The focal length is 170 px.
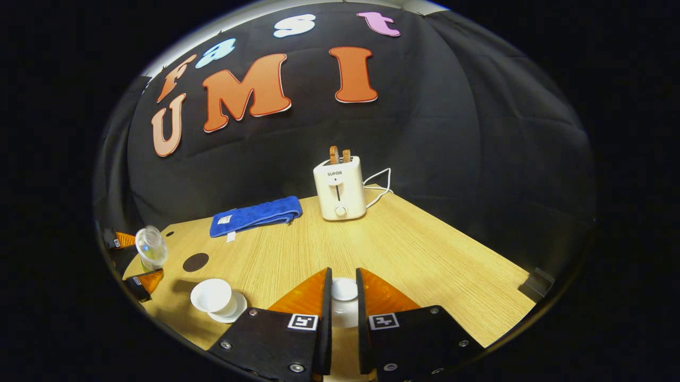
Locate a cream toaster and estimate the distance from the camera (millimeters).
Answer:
(338,188), 432 millimeters

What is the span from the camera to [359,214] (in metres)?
0.46

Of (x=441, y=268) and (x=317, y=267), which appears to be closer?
(x=441, y=268)

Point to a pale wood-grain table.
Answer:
(425,254)

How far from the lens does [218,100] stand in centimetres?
41.8

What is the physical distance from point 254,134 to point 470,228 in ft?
3.35

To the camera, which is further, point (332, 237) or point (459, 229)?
point (459, 229)

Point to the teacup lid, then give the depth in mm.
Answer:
(343, 289), 120 mm

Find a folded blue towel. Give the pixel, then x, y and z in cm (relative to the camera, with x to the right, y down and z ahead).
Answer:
[256, 215], at (-28.6, 7.8, 52.9)

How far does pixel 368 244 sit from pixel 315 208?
0.31 m

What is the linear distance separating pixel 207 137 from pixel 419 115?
2.856 feet

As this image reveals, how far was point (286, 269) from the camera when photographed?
0.950ft

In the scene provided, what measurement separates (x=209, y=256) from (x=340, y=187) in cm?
43.1

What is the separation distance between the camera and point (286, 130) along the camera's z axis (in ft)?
1.81

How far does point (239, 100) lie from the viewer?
44.7 centimetres

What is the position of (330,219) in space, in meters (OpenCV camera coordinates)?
(-0.025, 0.075, 0.469)

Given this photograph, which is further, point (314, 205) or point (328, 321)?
point (314, 205)

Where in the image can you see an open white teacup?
(211,295)

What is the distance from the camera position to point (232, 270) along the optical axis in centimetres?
28.2

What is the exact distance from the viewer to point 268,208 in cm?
56.8

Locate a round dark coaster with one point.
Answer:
(195, 261)

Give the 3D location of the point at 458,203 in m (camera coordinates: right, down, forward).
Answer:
(0.524, 0.039, 0.615)

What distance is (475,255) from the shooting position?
21.6 cm
